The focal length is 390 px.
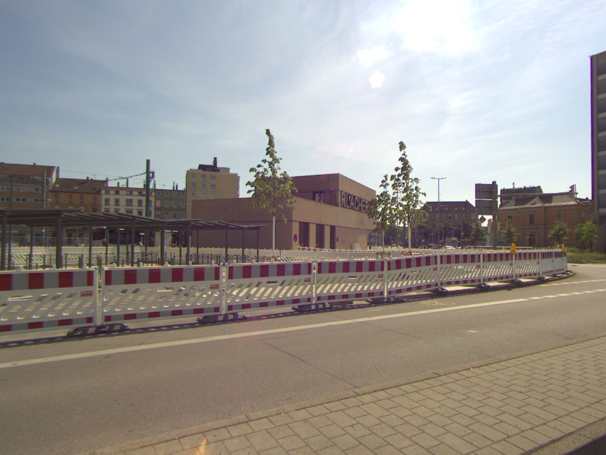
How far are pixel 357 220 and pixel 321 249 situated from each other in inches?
690

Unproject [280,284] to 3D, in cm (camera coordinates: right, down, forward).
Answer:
(-75, 182, 1286)

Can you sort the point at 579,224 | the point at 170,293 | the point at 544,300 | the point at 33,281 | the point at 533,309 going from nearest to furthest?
the point at 33,281, the point at 533,309, the point at 544,300, the point at 170,293, the point at 579,224

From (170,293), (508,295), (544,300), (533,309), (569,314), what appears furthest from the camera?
(170,293)

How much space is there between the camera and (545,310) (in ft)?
25.8

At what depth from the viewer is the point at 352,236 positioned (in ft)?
129

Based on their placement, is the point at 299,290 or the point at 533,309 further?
the point at 299,290

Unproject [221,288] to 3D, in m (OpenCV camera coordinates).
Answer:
(-2.69, 1.91, 12.79)

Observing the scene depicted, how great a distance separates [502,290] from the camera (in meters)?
11.1

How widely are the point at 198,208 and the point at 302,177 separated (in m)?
10.8

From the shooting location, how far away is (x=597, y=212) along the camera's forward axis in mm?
75771

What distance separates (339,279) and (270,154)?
5622mm

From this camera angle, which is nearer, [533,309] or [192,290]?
[533,309]

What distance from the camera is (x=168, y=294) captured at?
1127 cm

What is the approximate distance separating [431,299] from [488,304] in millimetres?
1345

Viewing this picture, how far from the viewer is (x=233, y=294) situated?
10355 millimetres

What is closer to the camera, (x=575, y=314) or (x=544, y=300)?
(x=575, y=314)

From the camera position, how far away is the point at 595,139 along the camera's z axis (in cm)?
7571

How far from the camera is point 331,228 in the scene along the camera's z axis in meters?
34.7

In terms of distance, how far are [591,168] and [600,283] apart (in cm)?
8008

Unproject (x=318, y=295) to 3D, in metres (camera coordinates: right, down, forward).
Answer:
(0.35, 1.52, 8.98)

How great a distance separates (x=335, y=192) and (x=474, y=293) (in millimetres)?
25296

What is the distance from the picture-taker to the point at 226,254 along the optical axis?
2512 cm
